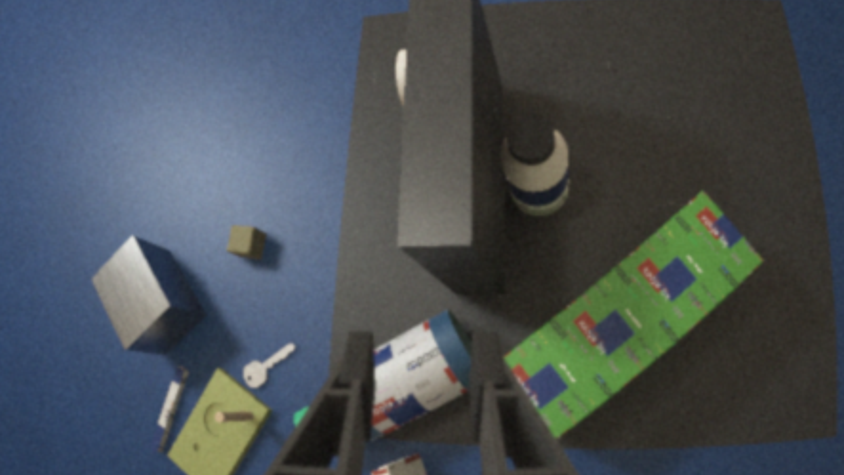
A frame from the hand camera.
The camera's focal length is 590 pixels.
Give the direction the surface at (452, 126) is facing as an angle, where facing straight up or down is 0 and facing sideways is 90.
0 degrees
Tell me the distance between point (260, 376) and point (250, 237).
115 millimetres
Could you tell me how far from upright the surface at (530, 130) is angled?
90 degrees
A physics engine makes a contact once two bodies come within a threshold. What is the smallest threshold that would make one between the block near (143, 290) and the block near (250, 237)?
55 millimetres
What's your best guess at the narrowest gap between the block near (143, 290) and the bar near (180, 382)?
21 millimetres
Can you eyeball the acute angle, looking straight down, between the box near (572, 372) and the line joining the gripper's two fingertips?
36 degrees
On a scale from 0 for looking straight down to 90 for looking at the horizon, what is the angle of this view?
20 degrees
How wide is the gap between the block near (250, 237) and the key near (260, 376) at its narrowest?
78 millimetres
